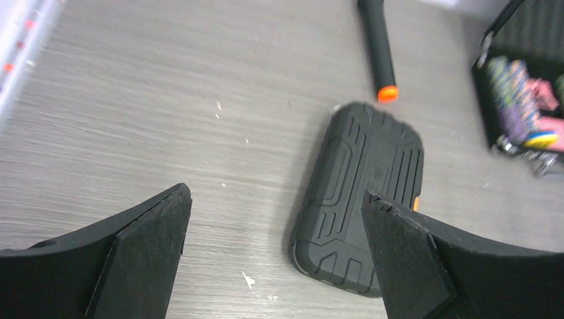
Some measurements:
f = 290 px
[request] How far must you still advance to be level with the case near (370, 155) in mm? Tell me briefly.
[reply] The approach depth from the fingertips to the case near (370, 155) is about 169 mm.
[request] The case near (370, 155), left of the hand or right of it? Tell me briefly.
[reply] Relative to the end effector, the case near (370, 155) falls on the right.
